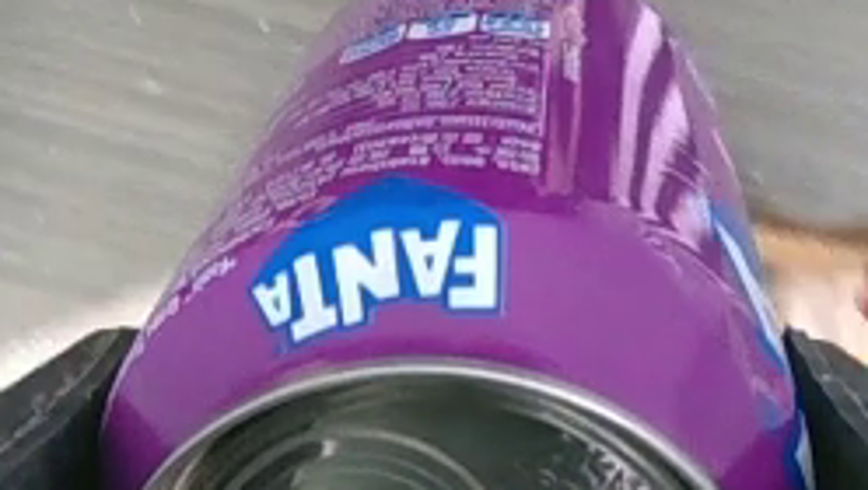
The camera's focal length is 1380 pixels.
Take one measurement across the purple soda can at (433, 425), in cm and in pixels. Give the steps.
Actual size ≈ 6.0 cm
Endpoints: (105, 432), (798, 419)
Size in the image = √((798 − 105)² + (432 − 419)²) = 693 px
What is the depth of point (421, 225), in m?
0.109
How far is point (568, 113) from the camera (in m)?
0.131
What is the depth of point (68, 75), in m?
0.461
